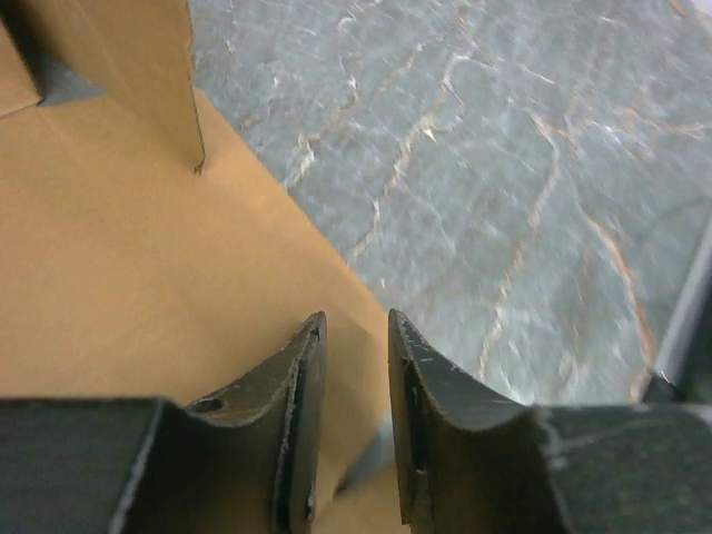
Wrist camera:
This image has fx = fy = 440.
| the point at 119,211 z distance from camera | 158 millimetres |
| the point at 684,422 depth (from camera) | 33 millimetres |
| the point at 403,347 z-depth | 111 millimetres |
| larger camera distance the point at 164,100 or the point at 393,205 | The point at 393,205 |
